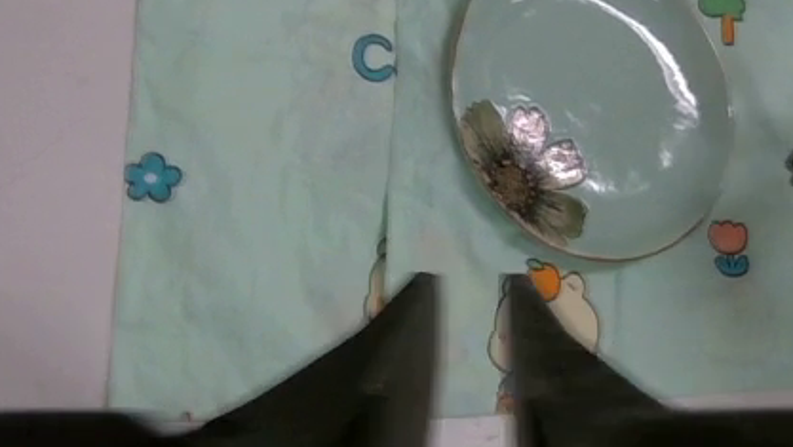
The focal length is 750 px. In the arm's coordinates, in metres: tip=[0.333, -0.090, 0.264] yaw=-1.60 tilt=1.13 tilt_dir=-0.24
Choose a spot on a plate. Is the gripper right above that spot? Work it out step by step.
Plate: at (592, 99)
Going straight down, the gripper lands at: (287, 325)
Gap right in the picture ~ 0.178 m
Gap up in the picture ~ 0.141 m
Picture right, in the arm's axes = (cos(yaw), sin(yaw)) = (cos(-1.60), sin(-1.60)) = (-0.029, -1.000)
Picture up, in the arm's axes = (-sin(yaw), cos(yaw)) = (1.000, -0.029)
Move = gap right * picture right + gap up * picture up = 0.178 * (-0.029, -1.000) + 0.141 * (1.000, -0.029) = (0.136, -0.182) m
New position = tip + move = (0.333, -0.090) + (0.136, -0.182) = (0.469, -0.272) m
Distance to move = sqrt(0.136**2 + (-0.182)**2) = 0.227 m
Lined up (within 0.02 m)? 0.227 >= 0.02, so no
